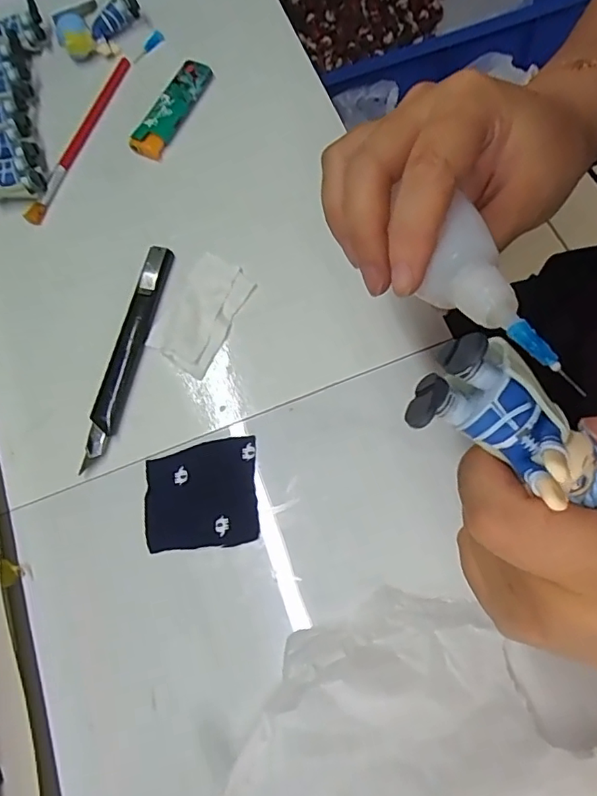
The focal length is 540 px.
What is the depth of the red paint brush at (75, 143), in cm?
38.6
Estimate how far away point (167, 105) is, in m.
0.374
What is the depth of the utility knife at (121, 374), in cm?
31.9
